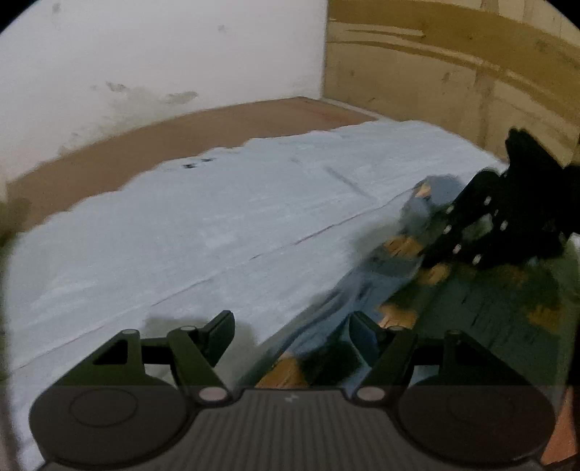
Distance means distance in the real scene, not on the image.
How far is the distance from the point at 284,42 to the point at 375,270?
1418 millimetres

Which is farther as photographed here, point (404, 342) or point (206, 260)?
point (206, 260)

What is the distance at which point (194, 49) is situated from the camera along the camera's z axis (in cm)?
91.3

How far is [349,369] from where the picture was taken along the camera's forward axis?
17.7 cm

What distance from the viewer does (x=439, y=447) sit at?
3.5 centimetres

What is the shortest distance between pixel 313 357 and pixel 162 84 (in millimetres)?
1289

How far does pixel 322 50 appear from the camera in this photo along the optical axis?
1229 mm

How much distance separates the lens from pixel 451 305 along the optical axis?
215 mm

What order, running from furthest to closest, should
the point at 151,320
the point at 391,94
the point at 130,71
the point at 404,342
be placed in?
the point at 391,94 > the point at 130,71 > the point at 151,320 > the point at 404,342

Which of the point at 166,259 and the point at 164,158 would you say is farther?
the point at 164,158

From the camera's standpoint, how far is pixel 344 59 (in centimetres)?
116.1

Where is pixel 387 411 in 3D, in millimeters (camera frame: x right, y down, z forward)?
(21, 37, 51)

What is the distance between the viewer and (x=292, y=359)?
0.597 ft

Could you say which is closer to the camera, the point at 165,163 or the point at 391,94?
the point at 165,163

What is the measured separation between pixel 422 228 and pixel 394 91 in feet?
3.504

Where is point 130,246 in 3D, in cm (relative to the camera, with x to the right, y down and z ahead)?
(-20.3, -0.5, 28.9)

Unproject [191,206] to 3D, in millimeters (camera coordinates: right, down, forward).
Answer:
(-143, -62, 355)

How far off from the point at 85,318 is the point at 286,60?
1.477 meters

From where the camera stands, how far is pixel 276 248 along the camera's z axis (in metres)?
0.297

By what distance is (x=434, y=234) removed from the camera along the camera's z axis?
10.70 inches

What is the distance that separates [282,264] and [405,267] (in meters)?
0.126

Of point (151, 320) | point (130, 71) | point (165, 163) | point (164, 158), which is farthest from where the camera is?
point (130, 71)

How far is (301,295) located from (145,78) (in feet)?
4.040
